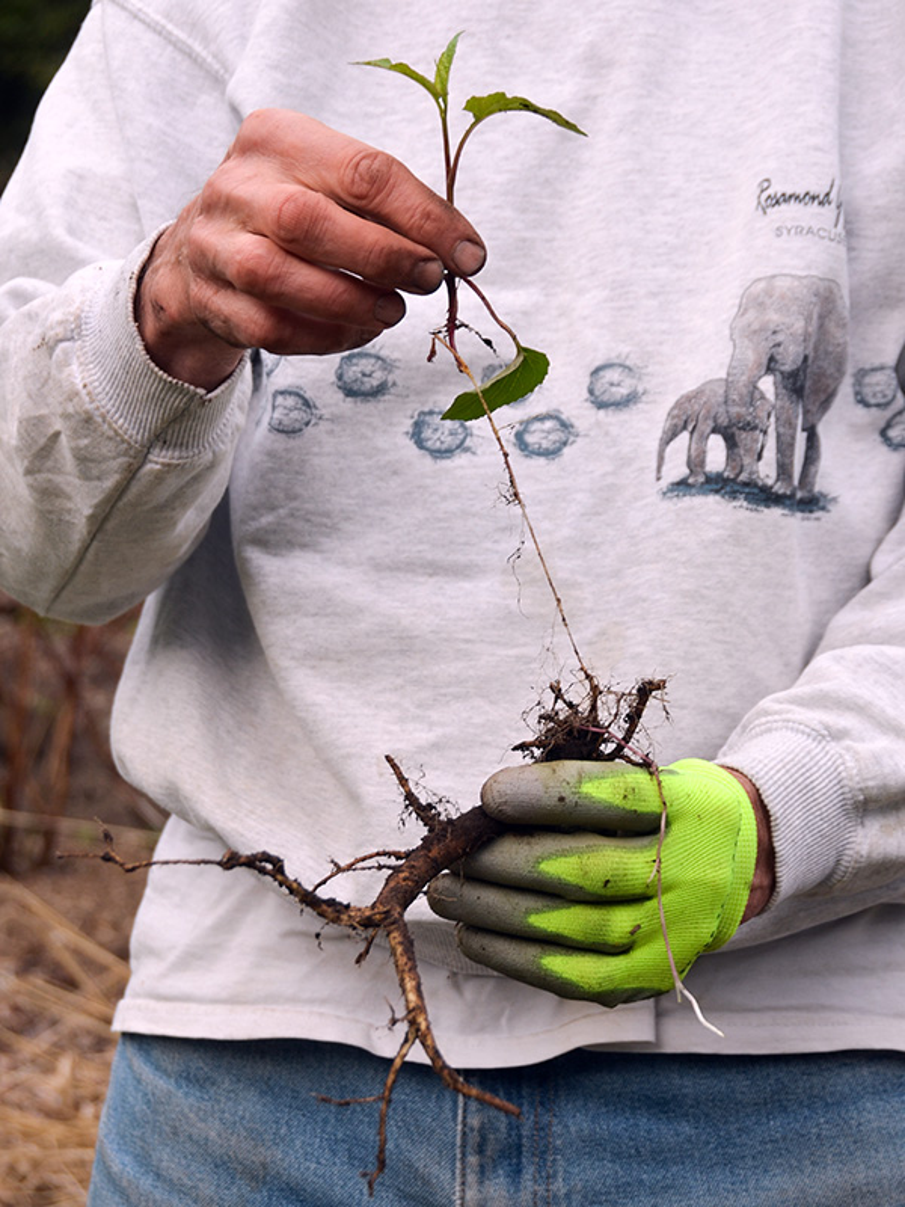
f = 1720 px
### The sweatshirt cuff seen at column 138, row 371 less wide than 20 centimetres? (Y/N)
Y

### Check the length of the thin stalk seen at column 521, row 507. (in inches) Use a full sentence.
The overall length of the thin stalk seen at column 521, row 507 works out to 5.3 inches.

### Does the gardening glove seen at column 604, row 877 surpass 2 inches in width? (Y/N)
Y

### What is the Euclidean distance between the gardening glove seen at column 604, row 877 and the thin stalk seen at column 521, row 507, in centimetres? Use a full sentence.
The vector from the gardening glove seen at column 604, row 877 to the thin stalk seen at column 521, row 507 has a length of 14.5 centimetres.

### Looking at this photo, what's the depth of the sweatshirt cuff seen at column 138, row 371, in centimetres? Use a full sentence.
The sweatshirt cuff seen at column 138, row 371 has a depth from the camera of 63.8 centimetres.

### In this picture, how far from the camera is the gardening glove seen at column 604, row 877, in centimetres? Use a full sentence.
From where the picture was taken, the gardening glove seen at column 604, row 877 is about 61.2 centimetres away.

